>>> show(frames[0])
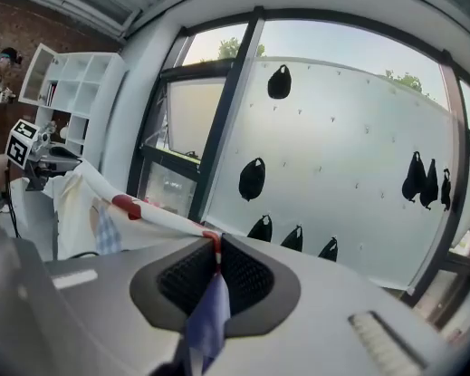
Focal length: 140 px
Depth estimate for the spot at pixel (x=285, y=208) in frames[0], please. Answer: Around 77.4 cm
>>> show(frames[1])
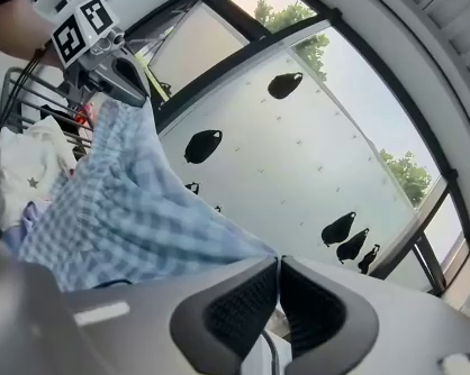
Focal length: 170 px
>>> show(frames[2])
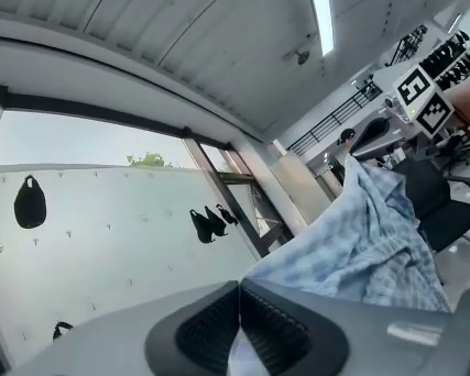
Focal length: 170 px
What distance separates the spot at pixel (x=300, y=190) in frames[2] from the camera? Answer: Around 211.2 cm
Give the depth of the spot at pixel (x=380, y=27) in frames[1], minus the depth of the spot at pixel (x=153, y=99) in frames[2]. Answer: -70.2 cm
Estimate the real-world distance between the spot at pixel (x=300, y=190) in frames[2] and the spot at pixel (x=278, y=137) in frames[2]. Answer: Around 179.0 cm
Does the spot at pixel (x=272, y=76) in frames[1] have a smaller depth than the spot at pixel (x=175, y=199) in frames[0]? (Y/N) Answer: Y
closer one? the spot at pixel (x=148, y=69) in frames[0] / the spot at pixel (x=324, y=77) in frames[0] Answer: The spot at pixel (x=324, y=77) in frames[0]
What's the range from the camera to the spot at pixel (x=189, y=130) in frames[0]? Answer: Around 103.9 cm
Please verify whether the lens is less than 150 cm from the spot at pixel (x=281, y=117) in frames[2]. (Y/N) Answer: N
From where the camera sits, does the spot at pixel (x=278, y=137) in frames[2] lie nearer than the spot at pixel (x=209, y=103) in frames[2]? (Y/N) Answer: N
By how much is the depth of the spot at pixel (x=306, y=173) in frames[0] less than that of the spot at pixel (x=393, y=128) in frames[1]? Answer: 11.5 cm
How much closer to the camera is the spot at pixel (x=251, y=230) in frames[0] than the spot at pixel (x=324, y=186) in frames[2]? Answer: 136.6 cm
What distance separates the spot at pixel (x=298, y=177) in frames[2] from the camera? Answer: Around 212.8 cm
